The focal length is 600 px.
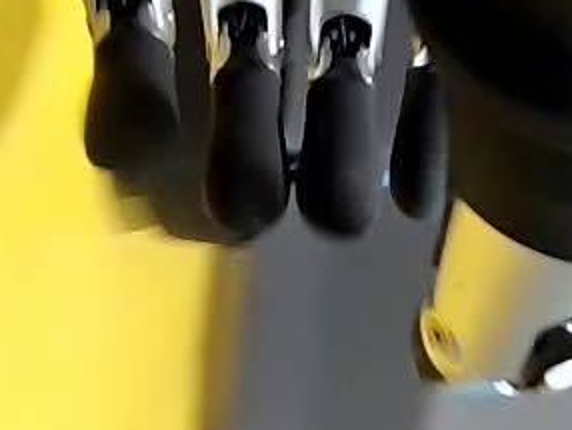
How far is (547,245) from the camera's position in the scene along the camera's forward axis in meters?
0.07

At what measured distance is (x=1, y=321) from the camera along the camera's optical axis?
0.17 metres

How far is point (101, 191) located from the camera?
0.700 feet

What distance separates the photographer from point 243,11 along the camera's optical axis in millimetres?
122

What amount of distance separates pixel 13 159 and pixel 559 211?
13.6cm

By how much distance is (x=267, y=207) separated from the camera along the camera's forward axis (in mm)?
122

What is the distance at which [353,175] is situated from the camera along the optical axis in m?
0.12

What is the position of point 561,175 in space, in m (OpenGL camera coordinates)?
(0.030, 0.004, -0.065)

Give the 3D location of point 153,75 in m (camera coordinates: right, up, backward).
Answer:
(-0.025, 0.026, -0.113)

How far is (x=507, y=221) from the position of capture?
7.0 cm

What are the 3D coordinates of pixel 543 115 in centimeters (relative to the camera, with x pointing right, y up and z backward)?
(2.7, 1.0, -6.1)

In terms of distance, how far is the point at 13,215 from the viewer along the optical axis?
0.16 metres

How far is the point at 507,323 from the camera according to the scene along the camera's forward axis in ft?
0.26
